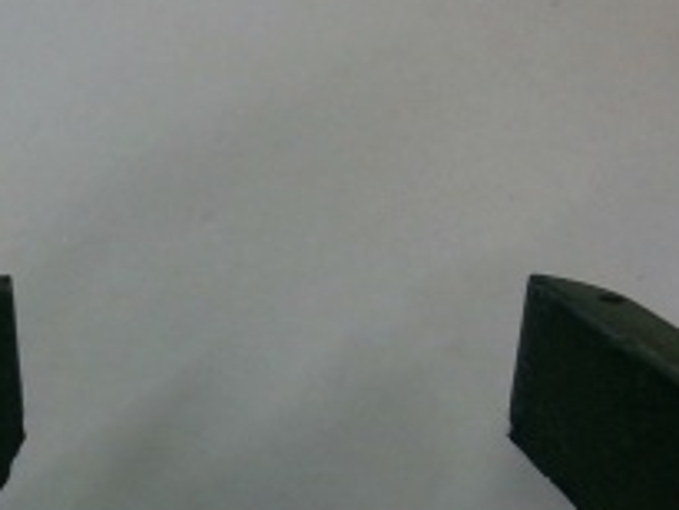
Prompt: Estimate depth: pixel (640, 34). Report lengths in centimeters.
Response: roughly 16.7 cm

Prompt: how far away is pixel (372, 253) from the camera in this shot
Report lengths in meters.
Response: roughly 0.139 m

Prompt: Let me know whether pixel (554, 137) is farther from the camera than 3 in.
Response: yes

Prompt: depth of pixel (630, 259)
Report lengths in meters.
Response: roughly 0.141 m

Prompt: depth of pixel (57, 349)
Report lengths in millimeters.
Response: roughly 127 mm

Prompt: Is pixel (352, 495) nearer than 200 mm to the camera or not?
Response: yes

